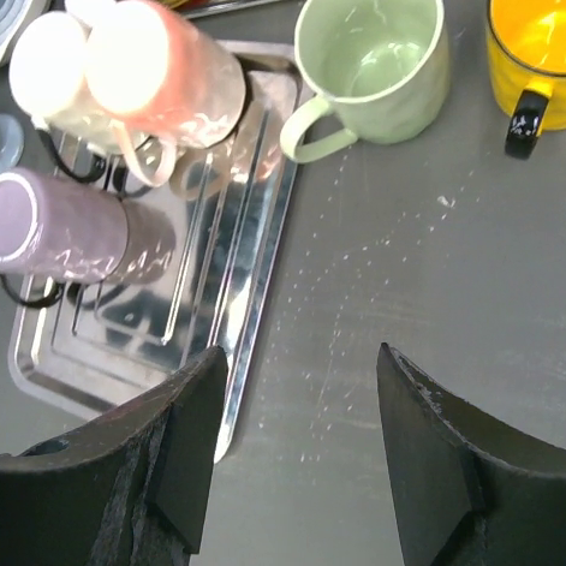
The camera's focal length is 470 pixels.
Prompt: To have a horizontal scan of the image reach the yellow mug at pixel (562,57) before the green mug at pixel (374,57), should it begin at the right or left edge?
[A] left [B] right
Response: B

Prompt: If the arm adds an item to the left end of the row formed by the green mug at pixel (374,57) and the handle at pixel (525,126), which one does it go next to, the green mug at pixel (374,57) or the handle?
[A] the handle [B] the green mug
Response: B

